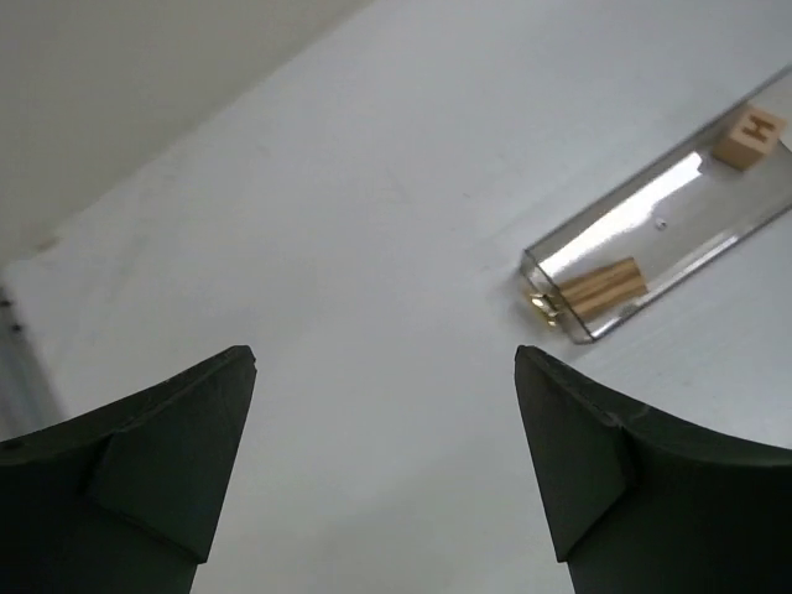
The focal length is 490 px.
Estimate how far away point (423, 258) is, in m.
0.417
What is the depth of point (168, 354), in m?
0.446
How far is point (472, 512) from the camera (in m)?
0.385
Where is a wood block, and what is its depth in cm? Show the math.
Location: (755, 135)
Edges: (734, 125), (768, 154)
Size in pixels = √((768 − 734)² + (154 − 125)²) = 45 px
Actual size ≈ 3.2 cm
Distance from the camera = focal length × actual size ÷ size in pixels = 490 × 3.2 ÷ 45 = 34.8 cm
